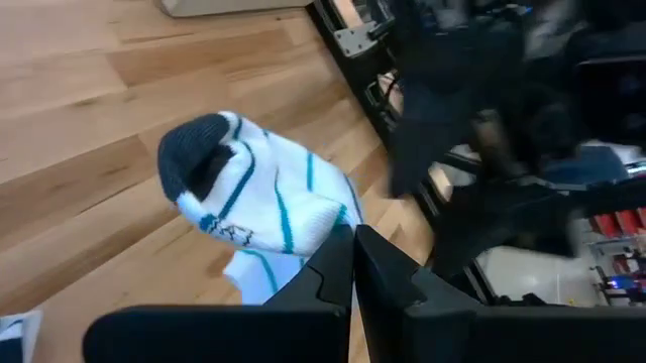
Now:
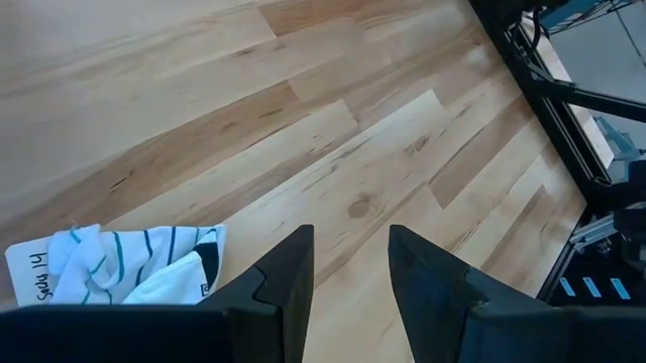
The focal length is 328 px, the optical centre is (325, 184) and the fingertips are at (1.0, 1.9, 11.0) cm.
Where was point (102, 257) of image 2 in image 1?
out of view
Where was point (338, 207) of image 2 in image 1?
[196, 267]
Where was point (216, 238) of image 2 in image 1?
[22, 331]
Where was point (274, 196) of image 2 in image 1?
[116, 263]
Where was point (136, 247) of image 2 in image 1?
out of view
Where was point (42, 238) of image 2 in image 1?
out of view
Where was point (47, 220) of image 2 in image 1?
out of view
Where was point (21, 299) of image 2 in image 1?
out of view
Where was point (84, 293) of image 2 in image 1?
out of view
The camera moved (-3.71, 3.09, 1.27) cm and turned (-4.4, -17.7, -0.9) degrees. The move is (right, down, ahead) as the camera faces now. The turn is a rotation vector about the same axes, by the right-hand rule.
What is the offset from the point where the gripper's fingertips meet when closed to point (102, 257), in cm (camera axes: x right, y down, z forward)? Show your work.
Same point in image 1: out of view, so can't triangulate
Depth by eye ≈ 22.1 cm
Right of the camera ≈ -15.2 cm
Down from the camera ≈ 5.0 cm
Offset = (right, down, depth) − fingertips = (-15.2, 5.0, 22.1) − (1.0, 1.9, 11.0) = (-16.2, 3.1, 11.1) cm
Would the fingertips close on that exact spot? no
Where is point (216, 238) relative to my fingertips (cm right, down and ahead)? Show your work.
Same point in image 1: (22, 331)
Lens distortion: small
With the camera's turn undone = (22, 331) rotated by (4.4, 17.7, 0.9) degrees = (175, 274)
Parallax in x = 175 − 216 = -41 px
Pixels from centre = 175 − 325 = -150 px
Depth = (focal length × move right − pixels from centre × move ahead) / parallax = (328 × (-3.71) − (-150) × 1.27) / (-41) = (-1216.88 − (-190.5)) / (-41) = -1026.38 / (-41) = 25.0 cm
Right of the camera = (x − centre x) × depth / focal length = (216 − 325) × 25.0 / 328 = -8.3 cm
Down from the camera = (y − centre y) × depth / focal length = (238 − 184) × 25.0 / 328 = 4.1 cm
Offset = (right, down, depth) − fingertips = (-8.3, 4.1, 25.0) − (1.0, 1.9, 11.0) = (-9.3, 2.2, 14.0) cm
Would the fingertips close on that exact spot? no
